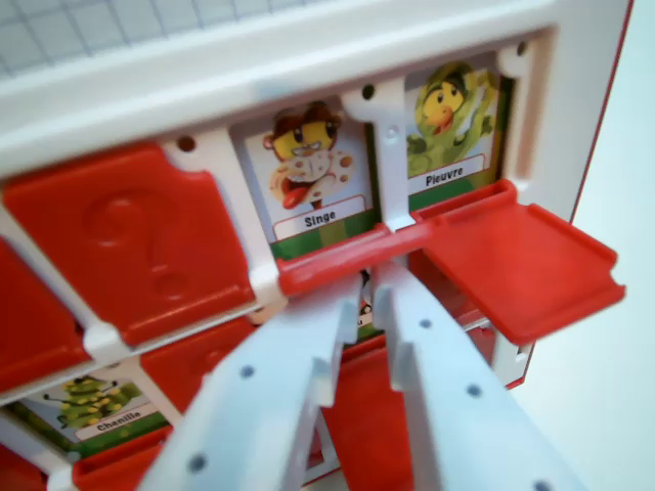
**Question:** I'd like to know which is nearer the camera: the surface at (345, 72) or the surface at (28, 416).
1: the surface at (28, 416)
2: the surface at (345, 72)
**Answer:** 2

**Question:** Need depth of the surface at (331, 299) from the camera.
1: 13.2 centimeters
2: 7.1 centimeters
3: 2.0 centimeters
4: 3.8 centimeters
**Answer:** 2

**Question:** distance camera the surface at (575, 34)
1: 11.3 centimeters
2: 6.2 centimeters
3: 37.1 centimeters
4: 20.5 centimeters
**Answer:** 2

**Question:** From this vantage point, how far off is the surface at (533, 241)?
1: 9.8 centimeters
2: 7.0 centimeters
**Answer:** 2

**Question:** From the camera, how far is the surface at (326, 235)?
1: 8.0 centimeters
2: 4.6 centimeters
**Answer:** 1

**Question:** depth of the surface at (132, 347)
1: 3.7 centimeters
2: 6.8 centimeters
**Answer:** 2

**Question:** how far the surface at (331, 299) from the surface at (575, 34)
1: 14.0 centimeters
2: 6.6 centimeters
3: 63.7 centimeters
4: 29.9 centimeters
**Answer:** 2

